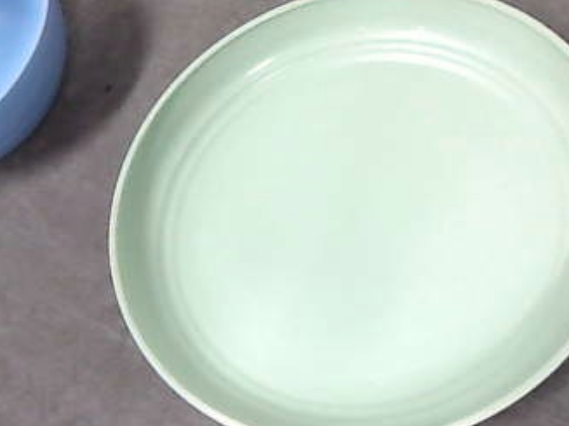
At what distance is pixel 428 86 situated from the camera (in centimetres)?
34.8

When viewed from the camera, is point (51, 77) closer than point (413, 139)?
No

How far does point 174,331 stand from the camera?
12.52 inches

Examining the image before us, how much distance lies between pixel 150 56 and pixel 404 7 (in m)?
0.128

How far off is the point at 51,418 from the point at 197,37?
0.199 meters

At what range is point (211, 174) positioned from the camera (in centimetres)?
35.4

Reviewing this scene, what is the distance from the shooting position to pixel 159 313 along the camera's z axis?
322 millimetres

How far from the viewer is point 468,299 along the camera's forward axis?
0.304 meters

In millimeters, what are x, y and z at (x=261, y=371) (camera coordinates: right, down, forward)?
(-9, 63, 307)

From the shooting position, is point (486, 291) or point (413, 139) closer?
point (486, 291)

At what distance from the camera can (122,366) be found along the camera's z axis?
32.9 cm

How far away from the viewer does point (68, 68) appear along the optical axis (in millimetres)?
411

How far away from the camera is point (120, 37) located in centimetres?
41.1

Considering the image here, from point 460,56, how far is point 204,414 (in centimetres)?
18.3

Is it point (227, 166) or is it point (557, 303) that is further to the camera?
point (227, 166)

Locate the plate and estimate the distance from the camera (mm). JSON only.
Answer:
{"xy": [371, 213], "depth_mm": 330}

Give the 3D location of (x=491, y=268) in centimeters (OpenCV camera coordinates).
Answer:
(7.8, 2.2, 30.8)

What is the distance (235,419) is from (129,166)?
0.124 metres
